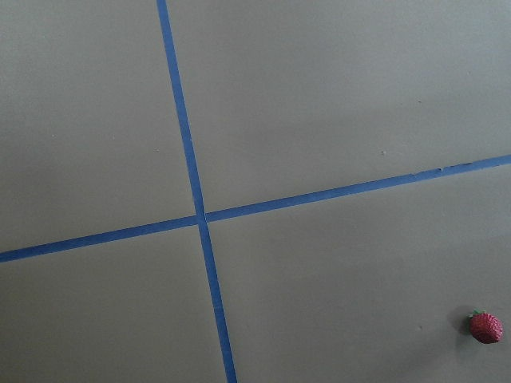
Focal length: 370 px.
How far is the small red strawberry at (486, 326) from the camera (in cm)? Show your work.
Physical span ≈ 3.1 cm
Edge pixels: (486, 312), (486, 343)
Span in the image = 343 - 312 = 31 px
Depth = focal length * physical span / span in the image = 370 * 3.1 / 31 = 37.0 cm
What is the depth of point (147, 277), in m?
0.378
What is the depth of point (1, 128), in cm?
37.9
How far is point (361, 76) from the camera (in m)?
0.408
